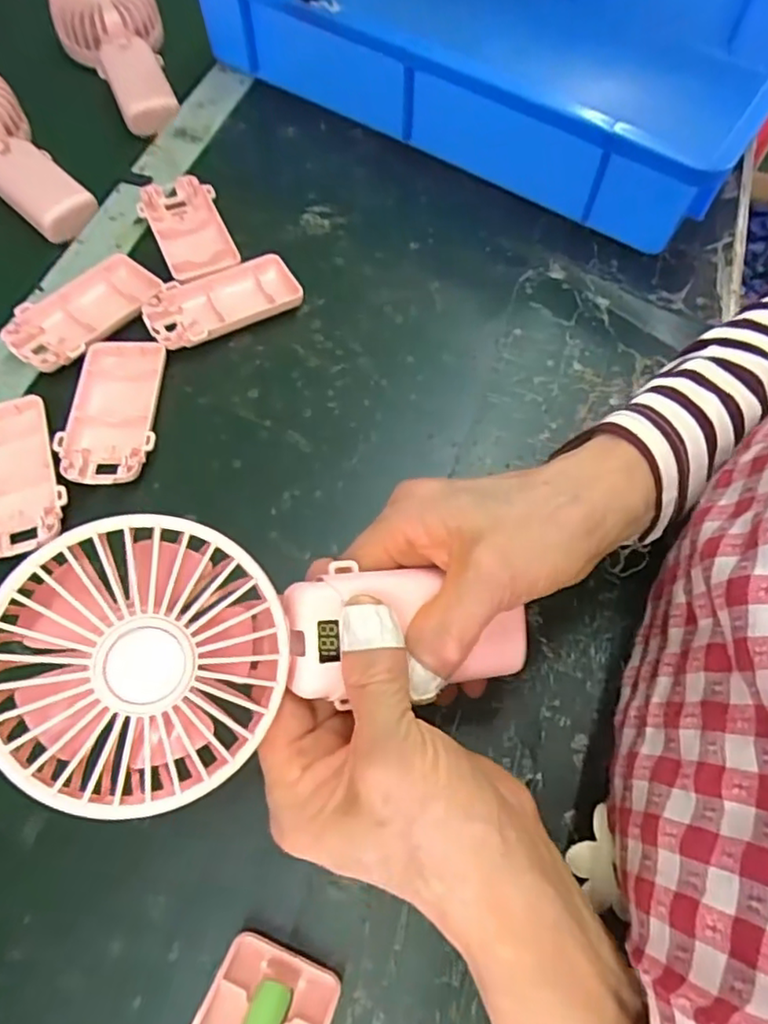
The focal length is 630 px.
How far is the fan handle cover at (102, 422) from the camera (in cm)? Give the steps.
Edge pixels: (109, 342), (109, 485)
Actual size ≈ 8.2 cm
Size in pixels = 485 − 342 = 143 px
Depth = focal length × actual size / size in pixels = 630 × 8.2 / 143 = 36.1 cm
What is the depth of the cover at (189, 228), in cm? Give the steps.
Edge pixels: (151, 184), (190, 280)
Actual size ≈ 7.1 cm
Size in pixels = √((190 − 151)² + (280 − 184)²) = 104 px
Depth = focal length × actual size / size in pixels = 630 × 7.1 / 104 = 43.0 cm
